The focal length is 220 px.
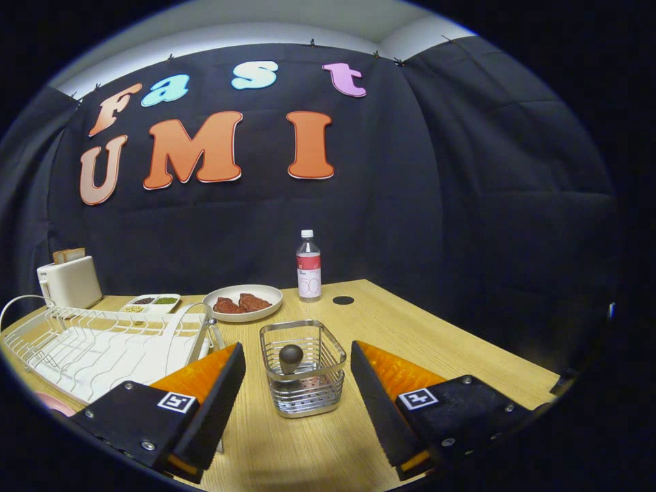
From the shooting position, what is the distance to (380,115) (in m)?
0.718

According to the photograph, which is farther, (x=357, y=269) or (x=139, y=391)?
(x=357, y=269)

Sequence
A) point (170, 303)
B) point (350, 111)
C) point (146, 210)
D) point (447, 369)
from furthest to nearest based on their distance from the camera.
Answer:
1. point (350, 111)
2. point (146, 210)
3. point (170, 303)
4. point (447, 369)

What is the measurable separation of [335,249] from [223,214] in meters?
0.381

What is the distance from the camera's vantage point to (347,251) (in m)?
0.741

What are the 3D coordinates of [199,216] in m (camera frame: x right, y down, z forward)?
(-0.390, -0.108, 0.604)

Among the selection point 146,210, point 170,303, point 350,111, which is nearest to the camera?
point 170,303

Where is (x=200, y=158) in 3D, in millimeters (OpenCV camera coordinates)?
(-393, -329, 581)

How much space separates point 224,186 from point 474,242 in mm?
868

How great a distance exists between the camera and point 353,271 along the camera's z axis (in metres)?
0.754

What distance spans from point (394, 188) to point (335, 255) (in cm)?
33.9

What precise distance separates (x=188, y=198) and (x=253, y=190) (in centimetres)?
21.0

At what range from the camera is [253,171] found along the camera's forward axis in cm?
63.4

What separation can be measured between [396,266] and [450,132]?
0.644 m

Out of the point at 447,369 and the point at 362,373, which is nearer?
the point at 362,373

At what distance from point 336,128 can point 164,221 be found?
683 mm

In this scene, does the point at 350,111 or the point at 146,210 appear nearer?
the point at 146,210

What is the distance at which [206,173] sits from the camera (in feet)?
1.945

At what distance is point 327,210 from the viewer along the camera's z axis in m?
0.710

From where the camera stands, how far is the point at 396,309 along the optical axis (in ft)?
1.524

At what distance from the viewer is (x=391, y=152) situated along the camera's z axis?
28.69 inches

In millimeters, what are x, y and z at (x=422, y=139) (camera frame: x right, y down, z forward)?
(388, -478, 730)

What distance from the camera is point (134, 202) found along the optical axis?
0.530 m
